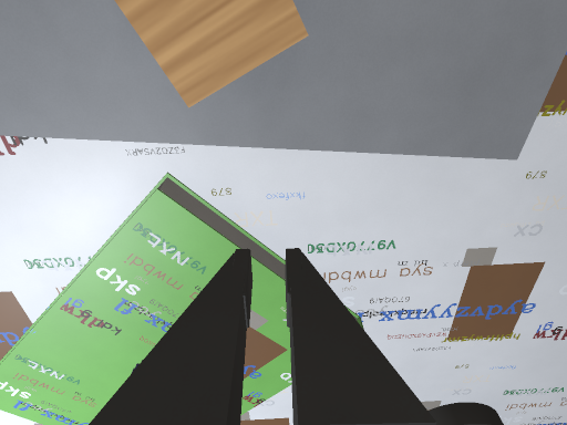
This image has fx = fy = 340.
Input: How far away from the viewer does the book located at 143,309 sit?
Output: I'd estimate 20.5 cm.
Input: Say whether the cube located at 213,38 is located less than 5 cm from the camera that shot this. Answer yes or no.
Output: no
Input: At what distance from the camera does the spot at pixel 263,99 appear?
Output: 15.9 cm or so.
Input: Find the distance between the spot at pixel 175,273 and the camera.
Output: The depth is 19.1 cm.
Input: Could you estimate how far the spot at pixel 500,405 is from the camera?
Output: Its depth is about 31.3 cm.
